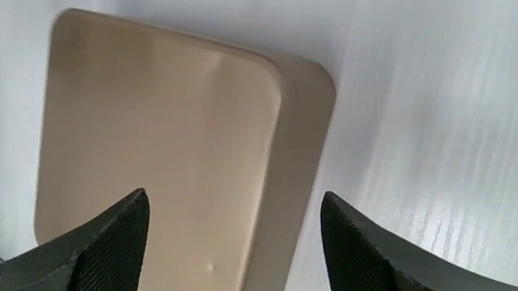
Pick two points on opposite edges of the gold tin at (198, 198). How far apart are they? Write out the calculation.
Physical size: about 18.5 cm
Edge pixels: (40, 164), (303, 221)
Apparent size = sqrt((303 - 40)^2 + (221 - 164)^2) = 269 px
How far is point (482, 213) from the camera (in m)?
0.216
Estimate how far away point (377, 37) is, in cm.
23.3
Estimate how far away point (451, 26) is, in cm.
21.3
